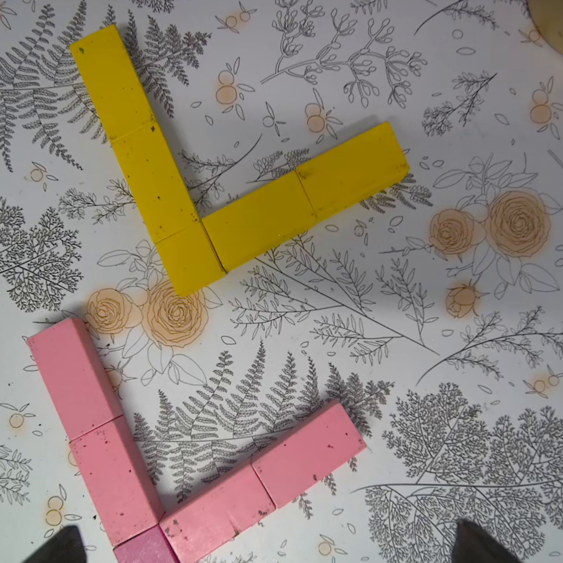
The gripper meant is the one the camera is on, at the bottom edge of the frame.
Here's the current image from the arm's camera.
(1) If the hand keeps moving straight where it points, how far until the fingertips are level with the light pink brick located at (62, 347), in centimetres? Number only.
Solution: 12.5
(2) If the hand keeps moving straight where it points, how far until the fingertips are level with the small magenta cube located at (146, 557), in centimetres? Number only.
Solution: 7.3
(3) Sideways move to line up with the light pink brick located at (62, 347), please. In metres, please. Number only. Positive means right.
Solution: -0.119
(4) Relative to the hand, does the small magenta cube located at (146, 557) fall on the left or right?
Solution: left
